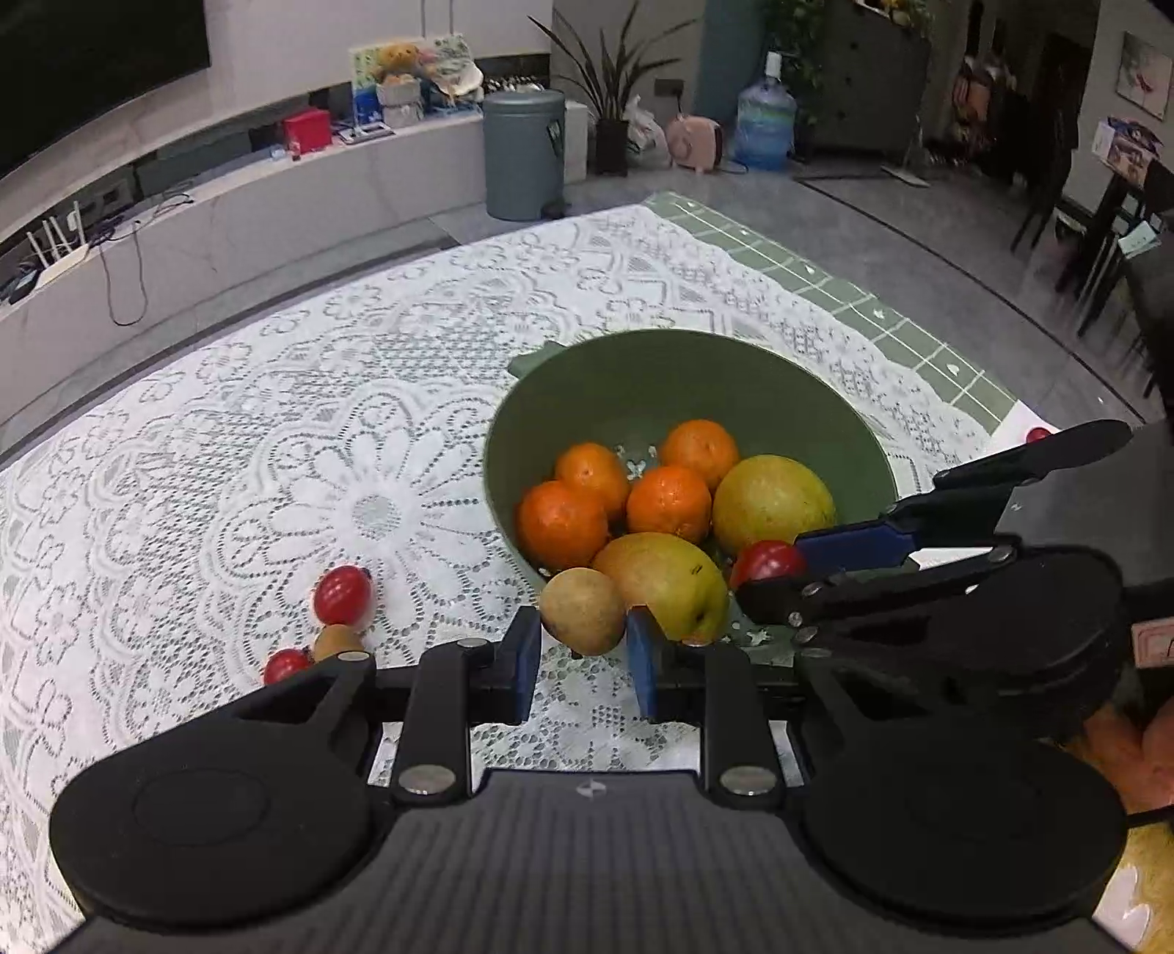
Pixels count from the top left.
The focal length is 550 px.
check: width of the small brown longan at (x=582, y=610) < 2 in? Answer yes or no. yes
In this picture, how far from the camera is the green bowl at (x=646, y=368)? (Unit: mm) 315
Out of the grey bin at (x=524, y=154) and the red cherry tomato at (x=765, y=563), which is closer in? red cherry tomato
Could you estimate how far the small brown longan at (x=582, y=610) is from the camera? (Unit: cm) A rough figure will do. 15
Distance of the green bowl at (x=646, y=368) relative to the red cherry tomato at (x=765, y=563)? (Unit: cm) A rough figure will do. 16
